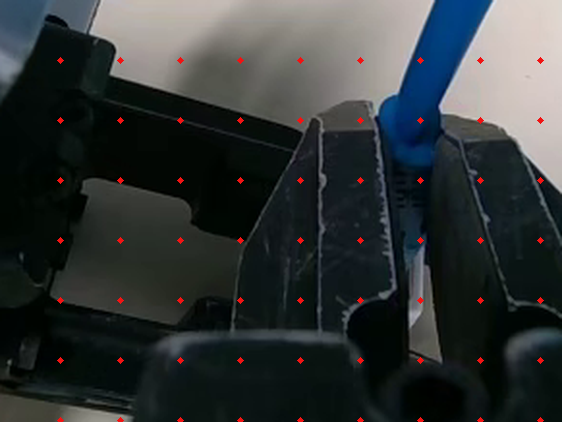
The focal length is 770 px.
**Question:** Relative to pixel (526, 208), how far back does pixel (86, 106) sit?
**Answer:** 33 millimeters.

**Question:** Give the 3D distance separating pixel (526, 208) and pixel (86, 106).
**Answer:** 65 millimeters.

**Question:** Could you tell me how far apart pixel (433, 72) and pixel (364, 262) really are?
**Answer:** 37 millimeters.

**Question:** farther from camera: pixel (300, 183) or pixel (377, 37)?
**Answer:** Pixel (377, 37).

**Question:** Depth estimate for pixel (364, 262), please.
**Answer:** 72 millimeters.

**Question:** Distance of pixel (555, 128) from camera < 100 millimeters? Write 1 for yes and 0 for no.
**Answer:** 0

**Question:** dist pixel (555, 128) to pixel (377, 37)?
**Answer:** 44 millimeters.

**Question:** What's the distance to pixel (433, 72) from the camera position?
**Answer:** 98 millimeters.

